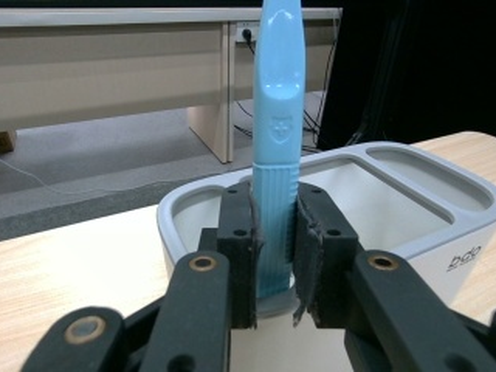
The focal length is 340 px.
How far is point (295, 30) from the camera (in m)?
0.080
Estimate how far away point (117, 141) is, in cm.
203.2
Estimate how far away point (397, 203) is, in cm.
16.4
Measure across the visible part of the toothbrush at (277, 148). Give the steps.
Physical size ≈ 1.2 cm
Opposite edges: (255, 148), (300, 149)
Size in the image = √((300 − 255)² + (149 − 148)²) = 45 px
